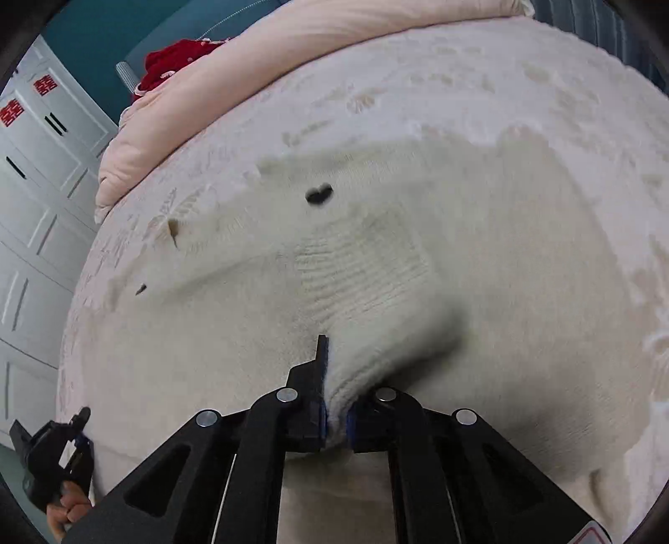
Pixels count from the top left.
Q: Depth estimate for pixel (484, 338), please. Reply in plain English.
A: About 92 millimetres from the camera.
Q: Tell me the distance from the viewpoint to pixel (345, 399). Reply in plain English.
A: About 83 millimetres from the camera.
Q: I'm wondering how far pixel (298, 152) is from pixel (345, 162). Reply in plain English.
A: Looks like 69 millimetres.
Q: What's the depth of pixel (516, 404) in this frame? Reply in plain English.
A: Close to 76 millimetres.
